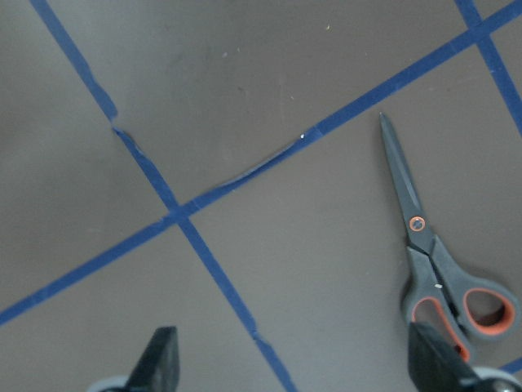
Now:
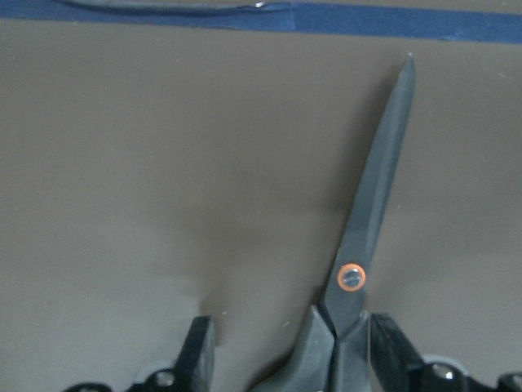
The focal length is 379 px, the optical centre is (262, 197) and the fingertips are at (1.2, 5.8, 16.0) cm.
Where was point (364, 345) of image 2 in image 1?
[443, 250]
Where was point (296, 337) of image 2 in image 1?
[408, 266]
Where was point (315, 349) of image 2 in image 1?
[420, 266]
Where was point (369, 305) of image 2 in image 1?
[435, 230]
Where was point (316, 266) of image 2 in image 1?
[397, 228]
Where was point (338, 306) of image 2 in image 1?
[420, 240]
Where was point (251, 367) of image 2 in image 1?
[396, 292]
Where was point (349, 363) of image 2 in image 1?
[442, 263]
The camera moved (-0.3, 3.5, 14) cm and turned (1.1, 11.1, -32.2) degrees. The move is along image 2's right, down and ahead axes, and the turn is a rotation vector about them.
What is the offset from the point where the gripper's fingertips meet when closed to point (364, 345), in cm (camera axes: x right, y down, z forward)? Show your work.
Same point in image 1: (443, 250)
Lens distortion: small
Corrected for the turn = (443, 250) rotated by (-1.1, -11.1, 32.2) degrees = (310, 318)
Parallax in x = 310 − 364 = -54 px
Pixels from centre = 310 − 262 = 48 px
Depth = (focal length × move right − pixels from centre × move ahead) ÷ parallax = (379 × (-0.3) − 48 × 14) ÷ (-54) = (-113.7 − 672) ÷ (-54) = -785.7 ÷ (-54) = 14.6 cm
Right of the camera = (x − centre x) × depth ÷ focal length = (364 − 262) × 14.6 ÷ 379 = 3.9 cm
Down from the camera = (y − centre y) × depth ÷ focal length = (345 − 197) × 14.6 ÷ 379 = 5.7 cm
Offset = (right, down, depth) − fingertips = (3.9, 5.7, 14.6) − (1.2, 5.8, 16.0) = (2.7, -0.1, -1.4) cm
Between the fingers? maybe
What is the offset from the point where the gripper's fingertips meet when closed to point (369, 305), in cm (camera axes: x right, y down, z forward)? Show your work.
Same point in image 1: (435, 230)
Lens distortion: small
Corrected for the turn = (435, 230) rotated by (-1.1, -11.1, 32.2) degrees = (314, 298)
Parallax in x = 314 − 369 = -55 px
Pixels from centre = 314 − 262 = 52 px
Depth = (focal length × move right − pixels from centre × move ahead) ÷ parallax = (379 × (-0.3) − 52 × 14) ÷ (-55) = (-113.7 − 728) ÷ (-55) = -841.7 ÷ (-55) = 15.3 cm
Right of the camera = (x − centre x) × depth ÷ focal length = (369 − 262) × 15.3 ÷ 379 = 4.3 cm
Down from the camera = (y − centre y) × depth ÷ focal length = (305 − 197) × 15.3 ÷ 379 = 4.4 cm
Offset = (right, down, depth) − fingertips = (4.3, 4.4, 15.3) − (1.2, 5.8, 16.0) = (3.1, -1.4, -0.7) cm
Between the fingers? maybe
